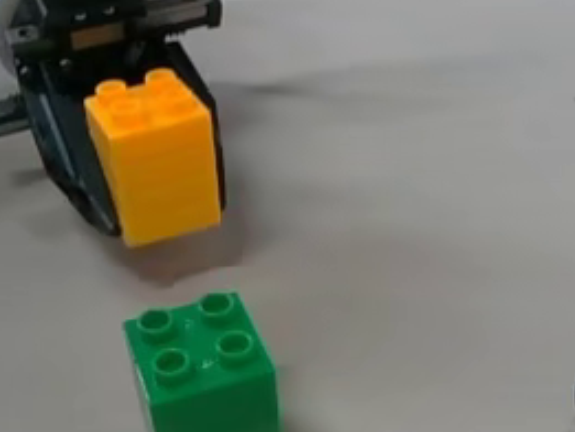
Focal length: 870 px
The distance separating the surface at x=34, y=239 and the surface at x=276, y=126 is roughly 10.9 centimeters.
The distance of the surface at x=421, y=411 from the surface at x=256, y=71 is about 20.4 centimeters.
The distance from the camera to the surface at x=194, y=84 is 30.7 centimeters.
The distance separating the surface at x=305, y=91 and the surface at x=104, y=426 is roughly 19.0 centimeters.
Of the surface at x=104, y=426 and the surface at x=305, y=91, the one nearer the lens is the surface at x=104, y=426.
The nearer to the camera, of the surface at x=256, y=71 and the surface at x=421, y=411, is the surface at x=421, y=411.
